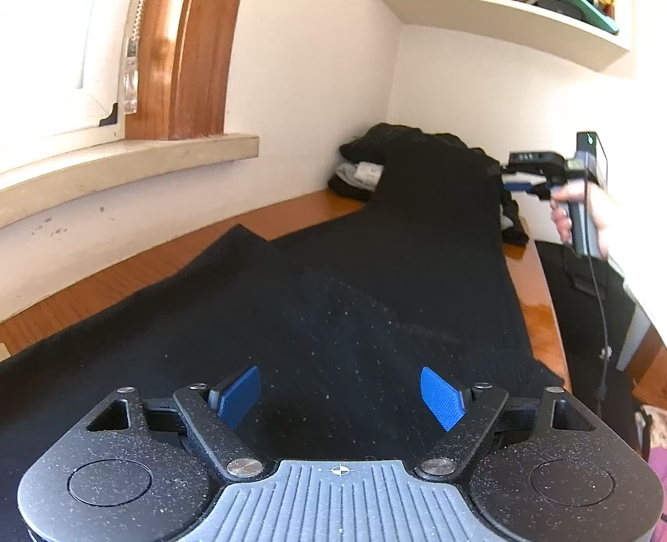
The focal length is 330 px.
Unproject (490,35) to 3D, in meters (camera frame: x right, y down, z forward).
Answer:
(0.380, -0.590, 0.595)

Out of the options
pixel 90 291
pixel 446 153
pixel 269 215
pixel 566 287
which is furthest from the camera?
pixel 566 287

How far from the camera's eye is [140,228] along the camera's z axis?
29.8 cm

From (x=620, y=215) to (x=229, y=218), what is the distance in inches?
19.50

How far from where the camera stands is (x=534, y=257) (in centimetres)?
46.2

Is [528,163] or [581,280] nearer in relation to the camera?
[528,163]

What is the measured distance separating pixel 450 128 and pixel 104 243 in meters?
0.77

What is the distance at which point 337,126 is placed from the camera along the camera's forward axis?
597mm

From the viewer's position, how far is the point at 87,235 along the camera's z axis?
0.791ft

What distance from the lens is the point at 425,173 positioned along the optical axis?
0.54 m

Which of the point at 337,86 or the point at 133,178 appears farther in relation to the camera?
the point at 337,86

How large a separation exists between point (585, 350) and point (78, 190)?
0.95m

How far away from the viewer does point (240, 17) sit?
0.965ft

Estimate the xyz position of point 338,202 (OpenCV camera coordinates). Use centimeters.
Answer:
(0.8, -11.6, 55.5)

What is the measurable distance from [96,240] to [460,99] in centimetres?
80.2

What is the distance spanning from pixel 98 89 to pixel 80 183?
17.5 cm

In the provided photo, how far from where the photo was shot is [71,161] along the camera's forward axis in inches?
7.67

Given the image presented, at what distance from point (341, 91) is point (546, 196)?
411 millimetres

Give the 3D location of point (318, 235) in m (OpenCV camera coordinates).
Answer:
(-0.018, -0.042, 0.397)

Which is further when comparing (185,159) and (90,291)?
(185,159)

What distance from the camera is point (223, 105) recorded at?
0.33m

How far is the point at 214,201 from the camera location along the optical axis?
0.39 m

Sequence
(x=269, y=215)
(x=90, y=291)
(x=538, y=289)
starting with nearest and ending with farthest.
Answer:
1. (x=90, y=291)
2. (x=538, y=289)
3. (x=269, y=215)
